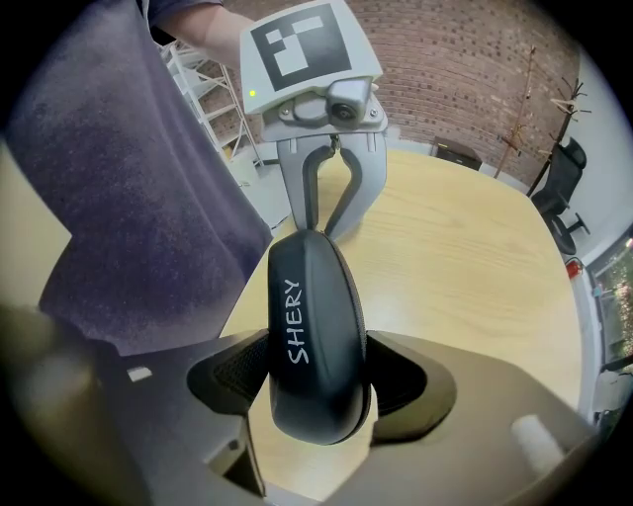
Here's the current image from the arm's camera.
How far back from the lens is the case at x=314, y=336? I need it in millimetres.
Roughly 81 mm

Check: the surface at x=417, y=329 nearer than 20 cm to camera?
Yes

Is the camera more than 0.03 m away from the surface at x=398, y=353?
Yes

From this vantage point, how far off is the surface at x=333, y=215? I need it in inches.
Roughly 5.4 in

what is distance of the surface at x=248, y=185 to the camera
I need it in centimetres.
Roughly 181.8 cm

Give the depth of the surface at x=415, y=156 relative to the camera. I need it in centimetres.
Roughly 28.8 cm

